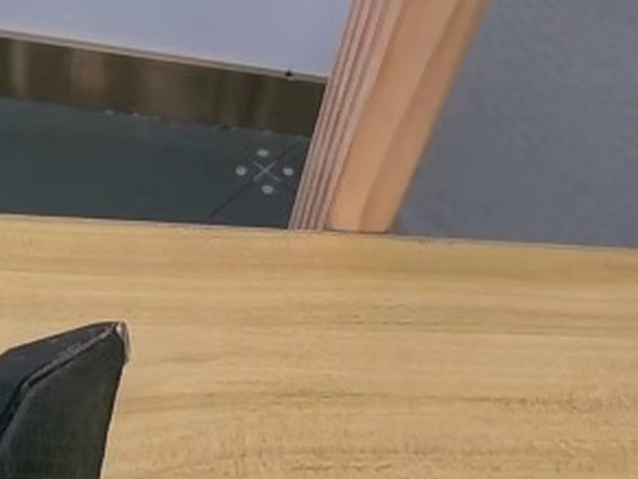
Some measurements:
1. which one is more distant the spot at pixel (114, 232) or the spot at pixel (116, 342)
It's the spot at pixel (114, 232).
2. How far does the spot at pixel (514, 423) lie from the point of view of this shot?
Maybe 0.241 meters.
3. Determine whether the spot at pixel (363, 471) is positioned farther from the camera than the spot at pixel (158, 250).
No
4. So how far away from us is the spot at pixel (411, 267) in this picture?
Estimated at 0.271 meters.
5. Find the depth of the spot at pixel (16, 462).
Approximately 0.073 meters.
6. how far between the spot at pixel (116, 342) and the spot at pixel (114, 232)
About 0.167 meters.
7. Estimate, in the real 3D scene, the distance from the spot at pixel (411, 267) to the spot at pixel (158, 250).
0.079 meters or so.
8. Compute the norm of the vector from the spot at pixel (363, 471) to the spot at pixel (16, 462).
It's about 0.164 meters.
